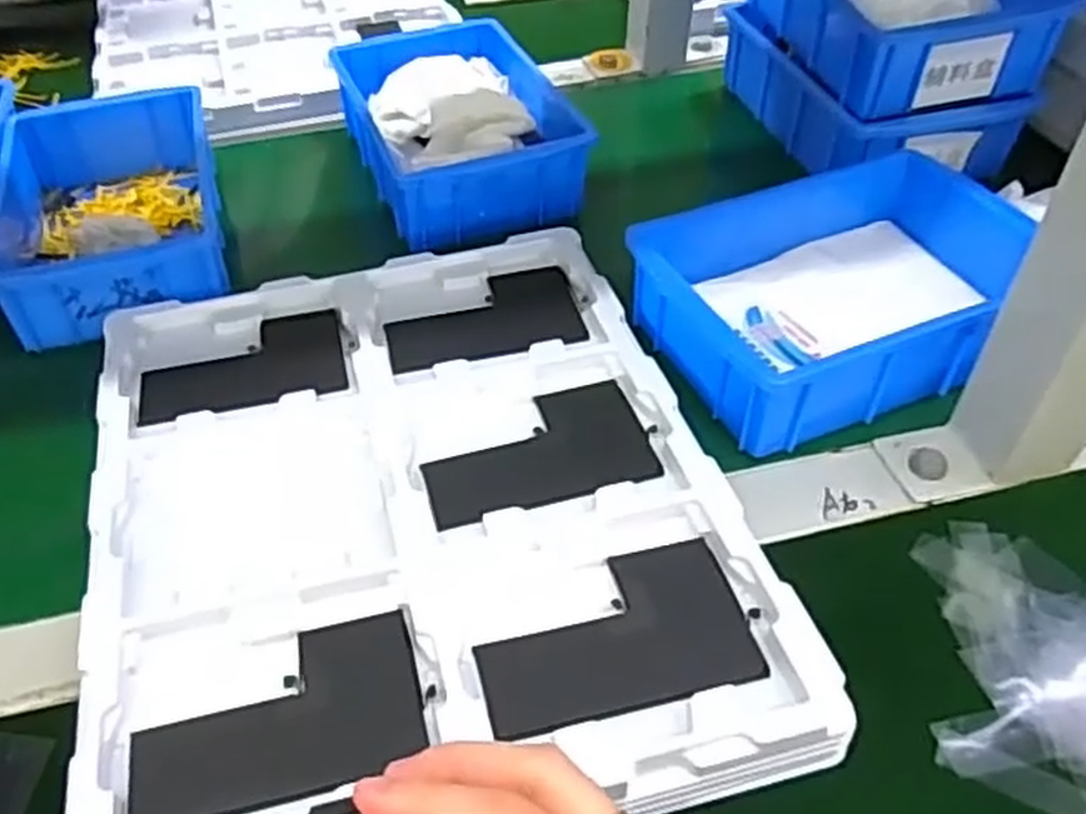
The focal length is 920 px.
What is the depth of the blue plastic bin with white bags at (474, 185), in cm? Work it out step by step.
Edges: (361, 162), (582, 113)
Physical size ≈ 15.7 cm
Apparent size = √((582 - 361)² + (162 - 113)²) = 226 px
Depth = focal length · physical size / apparent size = 920 · 15.7 / 226 = 63.9 cm
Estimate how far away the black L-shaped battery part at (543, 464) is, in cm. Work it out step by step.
Edges: (424, 481), (642, 425)
Physical size ≈ 10.5 cm
Apparent size = √((642 - 424)² + (481 - 425)²) = 225 px
Depth = focal length · physical size / apparent size = 920 · 10.5 / 225 = 42.9 cm
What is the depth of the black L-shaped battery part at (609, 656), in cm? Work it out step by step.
Edges: (478, 671), (740, 604)
Physical size ≈ 10.6 cm
Apparent size = √((740 - 478)² + (671 - 604)²) = 270 px
Depth = focal length · physical size / apparent size = 920 · 10.6 / 270 = 36.1 cm
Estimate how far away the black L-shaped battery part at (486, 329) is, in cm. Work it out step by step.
Edges: (385, 335), (575, 300)
Physical size ≈ 10.6 cm
Apparent size = √((575 - 385)² + (335 - 300)²) = 193 px
Depth = focal length · physical size / apparent size = 920 · 10.6 / 193 = 50.5 cm
